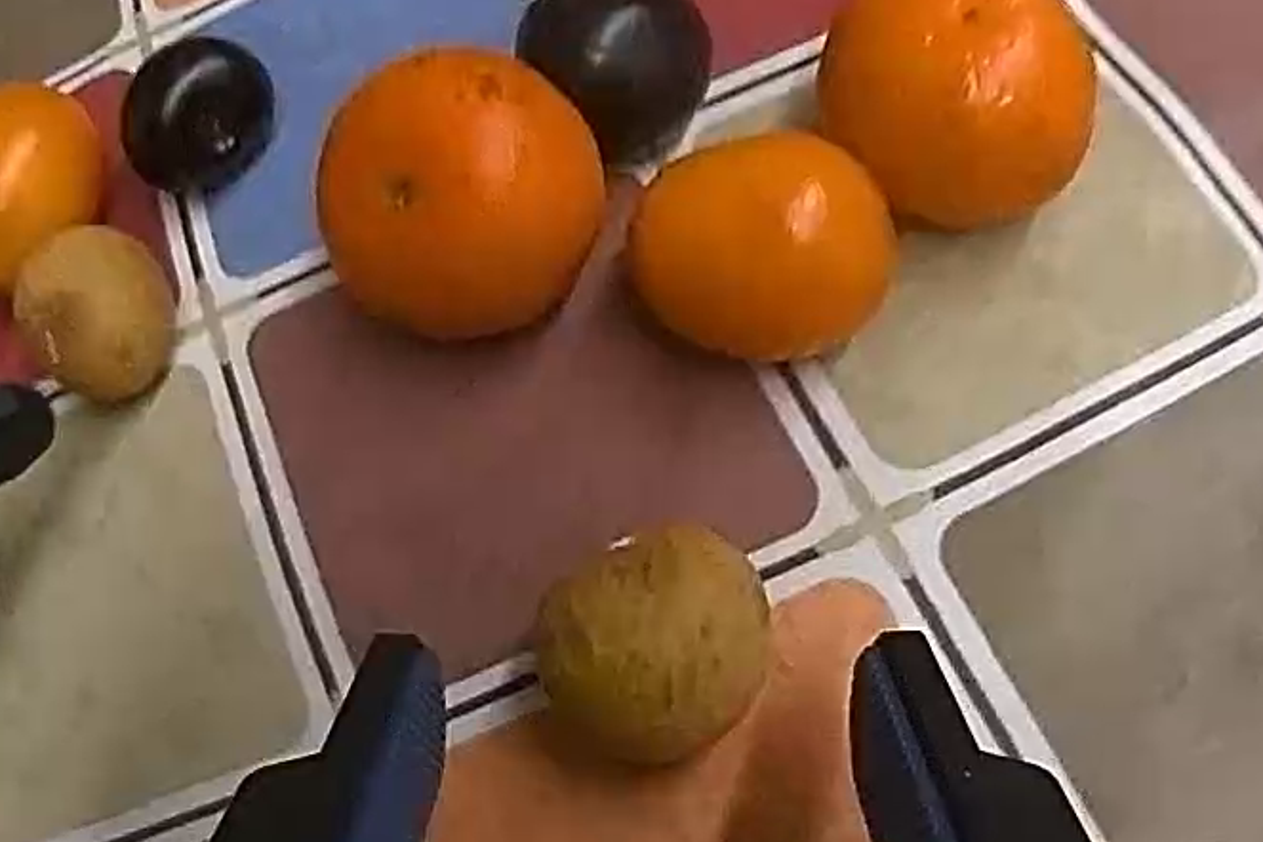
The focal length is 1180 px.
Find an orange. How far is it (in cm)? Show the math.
Pixel: (463, 183)
Opposite edges: (460, 48), (460, 340)
Size in pixels = 340 - 48 = 292 px
True size ≈ 4.0 cm
Depth = focal length · true size / size in pixels = 1180 · 4.0 / 292 = 16.2 cm
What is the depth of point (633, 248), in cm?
16.0
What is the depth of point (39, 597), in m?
0.165
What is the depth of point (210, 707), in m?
0.154
